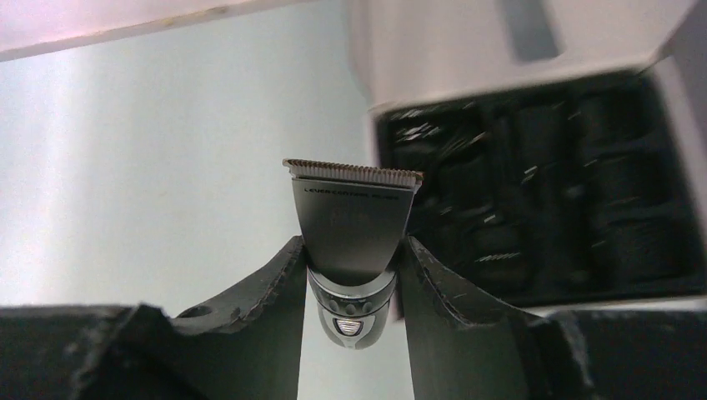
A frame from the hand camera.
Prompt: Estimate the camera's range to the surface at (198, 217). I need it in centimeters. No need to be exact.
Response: About 45 centimeters.

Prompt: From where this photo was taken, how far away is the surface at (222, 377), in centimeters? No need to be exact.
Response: Its depth is about 5 centimeters.

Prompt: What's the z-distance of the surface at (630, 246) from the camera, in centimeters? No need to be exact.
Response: 30 centimeters or so.

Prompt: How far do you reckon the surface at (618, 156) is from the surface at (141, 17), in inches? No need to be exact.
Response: Estimated: 25 inches.

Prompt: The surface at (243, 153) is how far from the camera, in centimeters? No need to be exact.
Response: 45 centimeters or so.

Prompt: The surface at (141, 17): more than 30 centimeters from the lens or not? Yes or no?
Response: Yes.

